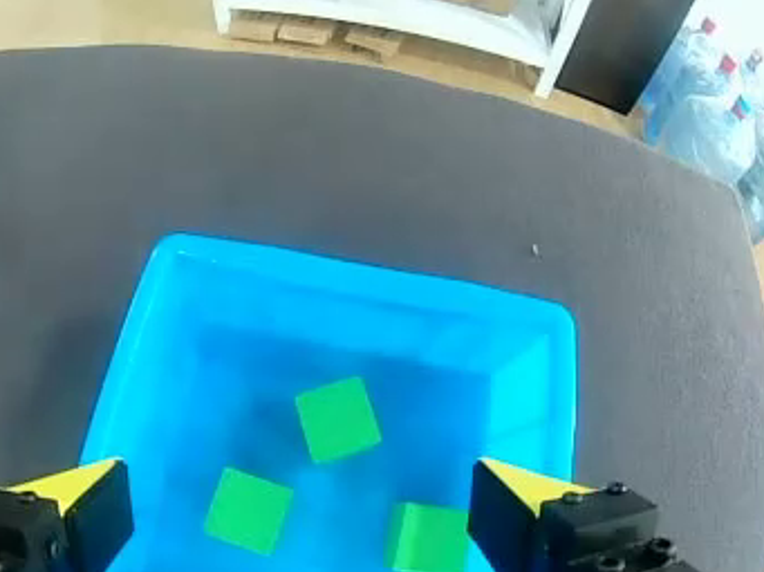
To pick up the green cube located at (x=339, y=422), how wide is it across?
Something like 3 cm.

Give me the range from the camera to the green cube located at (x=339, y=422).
Depth: 19 cm.

